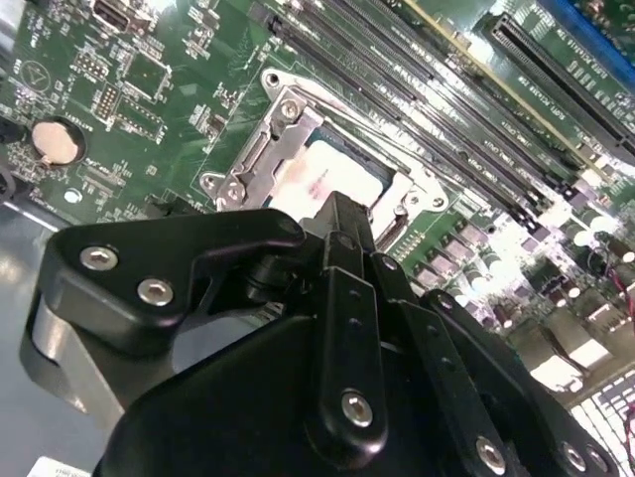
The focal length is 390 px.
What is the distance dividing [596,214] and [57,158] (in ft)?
0.84

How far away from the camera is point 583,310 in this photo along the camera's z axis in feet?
0.68

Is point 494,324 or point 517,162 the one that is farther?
point 494,324

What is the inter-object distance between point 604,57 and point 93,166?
23.0cm

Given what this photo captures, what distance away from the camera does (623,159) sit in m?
0.17

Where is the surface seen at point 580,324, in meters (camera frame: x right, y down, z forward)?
(0.138, 0.046, 0.202)

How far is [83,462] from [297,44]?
0.18 metres

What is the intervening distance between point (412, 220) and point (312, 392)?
0.453 ft

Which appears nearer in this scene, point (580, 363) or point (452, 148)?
point (452, 148)

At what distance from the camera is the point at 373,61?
0.16 metres

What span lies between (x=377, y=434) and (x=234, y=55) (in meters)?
0.15

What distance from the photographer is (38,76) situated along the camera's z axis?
171mm

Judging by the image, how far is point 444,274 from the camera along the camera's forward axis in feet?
0.69

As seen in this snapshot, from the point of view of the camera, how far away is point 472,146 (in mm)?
177

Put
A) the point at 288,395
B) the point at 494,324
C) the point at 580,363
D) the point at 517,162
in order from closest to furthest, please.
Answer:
1. the point at 288,395
2. the point at 517,162
3. the point at 580,363
4. the point at 494,324

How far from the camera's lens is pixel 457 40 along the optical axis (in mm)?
158

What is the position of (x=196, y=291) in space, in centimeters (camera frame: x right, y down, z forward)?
(-2.8, 1.3, 9.3)

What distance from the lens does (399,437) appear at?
69mm

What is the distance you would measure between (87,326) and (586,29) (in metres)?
0.19

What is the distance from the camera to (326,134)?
0.571 ft

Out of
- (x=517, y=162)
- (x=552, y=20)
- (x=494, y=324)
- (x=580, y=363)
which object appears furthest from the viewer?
(x=494, y=324)

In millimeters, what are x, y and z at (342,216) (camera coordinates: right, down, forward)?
(10, -7, 142)

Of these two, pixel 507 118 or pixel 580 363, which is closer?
pixel 507 118
